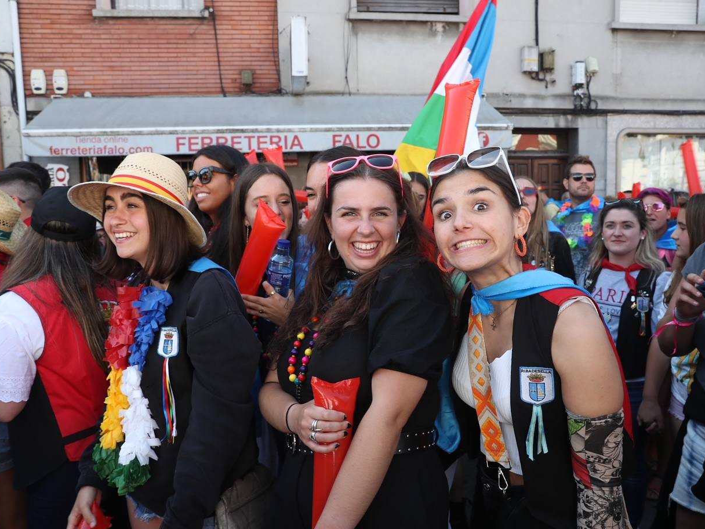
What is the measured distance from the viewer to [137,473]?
1937 mm

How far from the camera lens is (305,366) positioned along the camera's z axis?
6.28ft

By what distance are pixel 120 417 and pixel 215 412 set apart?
48 cm

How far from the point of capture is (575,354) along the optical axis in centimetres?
159

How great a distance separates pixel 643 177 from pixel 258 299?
9942 mm

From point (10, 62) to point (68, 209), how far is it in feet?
25.8

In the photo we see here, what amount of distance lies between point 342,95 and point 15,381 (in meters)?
7.89

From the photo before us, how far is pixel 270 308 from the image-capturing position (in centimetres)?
256

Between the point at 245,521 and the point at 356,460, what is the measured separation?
0.64 metres

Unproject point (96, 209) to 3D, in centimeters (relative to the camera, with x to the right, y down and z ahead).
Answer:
(-108, -23, 235)

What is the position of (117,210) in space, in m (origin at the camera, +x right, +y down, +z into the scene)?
(-0.89, -0.21, 2.11)

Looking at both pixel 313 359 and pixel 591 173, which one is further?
pixel 591 173

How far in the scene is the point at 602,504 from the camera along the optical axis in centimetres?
163

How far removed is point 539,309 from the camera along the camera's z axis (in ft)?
5.58

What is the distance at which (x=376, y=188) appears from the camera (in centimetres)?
200

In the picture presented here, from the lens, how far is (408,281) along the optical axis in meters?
1.75

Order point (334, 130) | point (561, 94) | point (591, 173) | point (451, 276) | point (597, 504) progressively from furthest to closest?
point (561, 94)
point (334, 130)
point (591, 173)
point (451, 276)
point (597, 504)

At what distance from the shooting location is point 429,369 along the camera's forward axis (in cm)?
167

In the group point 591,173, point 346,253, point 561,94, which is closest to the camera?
point 346,253

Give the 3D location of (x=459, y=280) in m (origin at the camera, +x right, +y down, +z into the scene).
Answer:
(0.44, 0.07, 2.30)

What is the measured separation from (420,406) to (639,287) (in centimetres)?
266

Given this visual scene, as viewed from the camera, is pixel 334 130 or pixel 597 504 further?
pixel 334 130

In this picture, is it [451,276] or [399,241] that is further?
[451,276]
